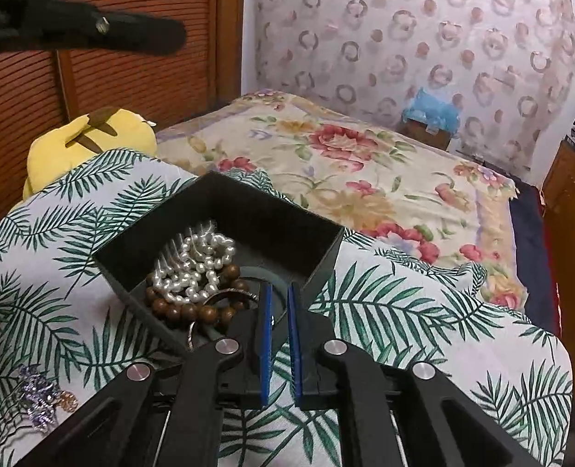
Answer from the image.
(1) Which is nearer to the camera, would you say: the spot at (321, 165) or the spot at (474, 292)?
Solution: the spot at (474, 292)
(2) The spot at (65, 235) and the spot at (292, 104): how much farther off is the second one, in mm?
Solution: 995 millimetres
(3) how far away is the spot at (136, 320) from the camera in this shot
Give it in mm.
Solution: 188 millimetres
